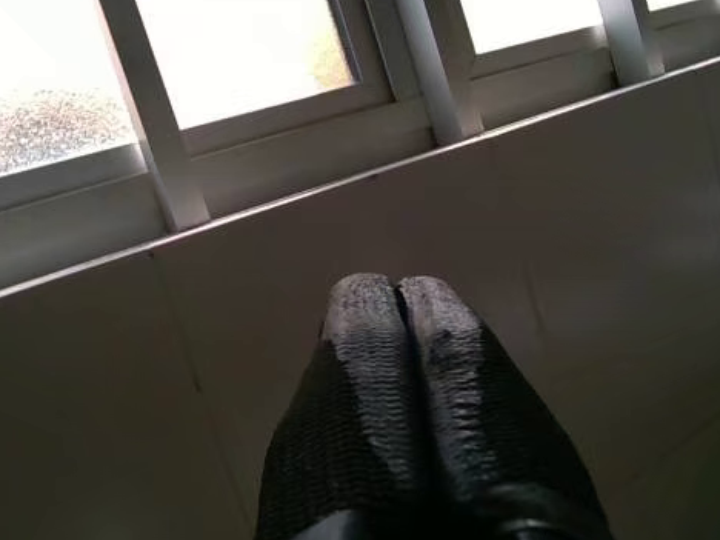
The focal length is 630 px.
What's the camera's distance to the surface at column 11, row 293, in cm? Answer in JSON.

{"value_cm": 24.4}

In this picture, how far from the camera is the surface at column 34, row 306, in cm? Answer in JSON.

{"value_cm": 24.8}

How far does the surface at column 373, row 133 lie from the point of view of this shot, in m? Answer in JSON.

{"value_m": 0.408}

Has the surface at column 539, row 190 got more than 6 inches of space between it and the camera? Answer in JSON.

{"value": true}

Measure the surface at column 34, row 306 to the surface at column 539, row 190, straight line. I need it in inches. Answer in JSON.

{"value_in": 10.5}

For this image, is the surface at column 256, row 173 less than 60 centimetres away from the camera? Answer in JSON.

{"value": true}

